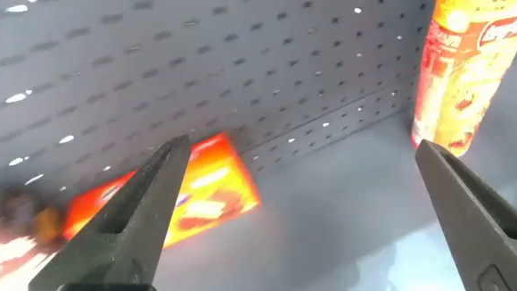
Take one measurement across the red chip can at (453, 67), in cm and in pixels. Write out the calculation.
Real span ≈ 7.2 cm
Opposite edges: (422, 59), (501, 80)
Span in the image = sqrt((501 - 422)^2 + (80 - 59)^2) = 82 px
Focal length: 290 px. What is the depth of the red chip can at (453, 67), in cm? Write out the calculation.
Distance from the camera = focal length * real span / span in the image = 290 * 7.2 / 82 = 25.5 cm
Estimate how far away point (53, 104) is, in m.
0.24
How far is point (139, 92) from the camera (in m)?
0.26
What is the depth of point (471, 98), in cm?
28.0
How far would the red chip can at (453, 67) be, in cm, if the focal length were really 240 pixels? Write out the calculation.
Distance from the camera = focal length * real span / span in the image = 240 * 7.2 / 82 = 21.1 cm
